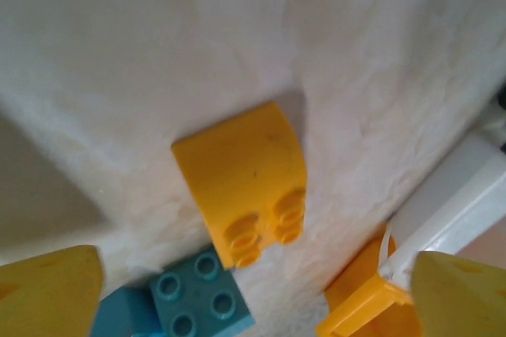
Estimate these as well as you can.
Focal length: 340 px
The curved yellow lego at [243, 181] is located 0.024 m from the end effector's fingertips.
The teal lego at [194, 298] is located 0.050 m from the end effector's fingertips.
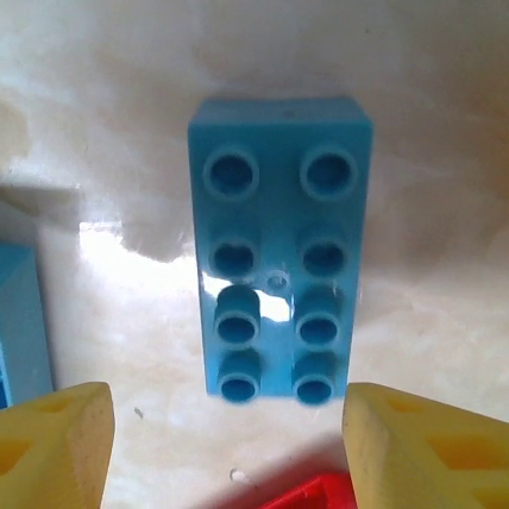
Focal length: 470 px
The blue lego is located 0.033 m from the end effector's fingertips.
